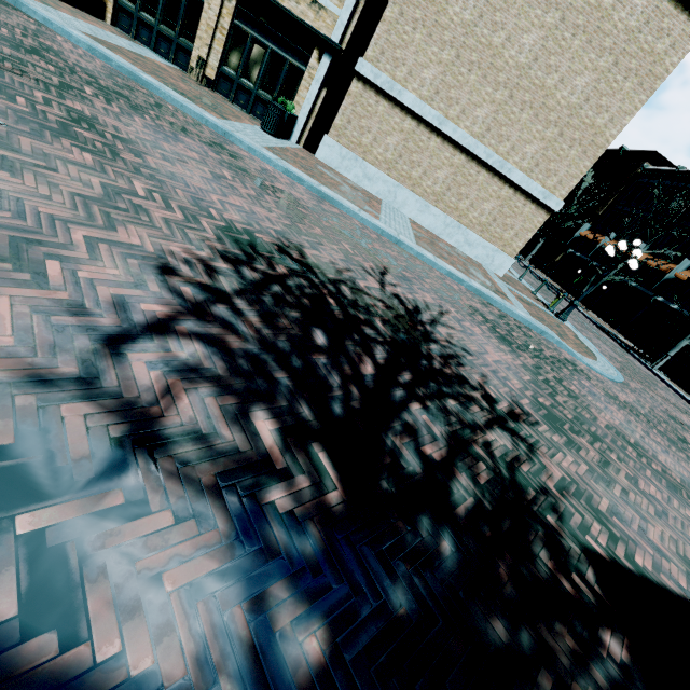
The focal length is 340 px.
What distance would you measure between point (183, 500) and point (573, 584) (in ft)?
9.50

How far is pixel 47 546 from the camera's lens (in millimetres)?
1302

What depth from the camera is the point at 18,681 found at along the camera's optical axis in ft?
3.41

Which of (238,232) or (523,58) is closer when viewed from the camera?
(238,232)

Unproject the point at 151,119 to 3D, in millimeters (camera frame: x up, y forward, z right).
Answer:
(4169, 6367, -3572)

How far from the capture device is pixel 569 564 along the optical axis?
9.16ft

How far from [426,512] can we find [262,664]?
139 centimetres

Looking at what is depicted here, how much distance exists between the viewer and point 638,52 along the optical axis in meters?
11.3

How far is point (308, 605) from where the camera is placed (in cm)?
160

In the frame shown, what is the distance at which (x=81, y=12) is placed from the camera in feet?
36.7

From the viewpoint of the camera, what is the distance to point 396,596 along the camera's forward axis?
185cm

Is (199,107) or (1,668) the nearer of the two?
(1,668)

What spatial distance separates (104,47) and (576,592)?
43.3 ft

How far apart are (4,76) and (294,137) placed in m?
10.3

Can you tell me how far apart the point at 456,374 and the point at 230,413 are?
10.6 feet

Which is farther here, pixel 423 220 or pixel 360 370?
pixel 423 220

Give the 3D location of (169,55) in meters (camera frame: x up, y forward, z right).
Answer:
(10.70, 12.75, -6.47)

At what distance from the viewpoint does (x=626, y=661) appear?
2.32 meters

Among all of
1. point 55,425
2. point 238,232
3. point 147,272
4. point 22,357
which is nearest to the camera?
point 55,425

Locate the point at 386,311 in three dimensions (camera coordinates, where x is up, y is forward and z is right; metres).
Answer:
(0.50, 5.04, 0.61)

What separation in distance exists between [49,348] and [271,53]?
587 inches

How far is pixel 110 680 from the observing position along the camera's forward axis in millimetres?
1132

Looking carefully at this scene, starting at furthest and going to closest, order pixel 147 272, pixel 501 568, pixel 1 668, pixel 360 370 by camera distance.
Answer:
pixel 360 370, pixel 147 272, pixel 501 568, pixel 1 668
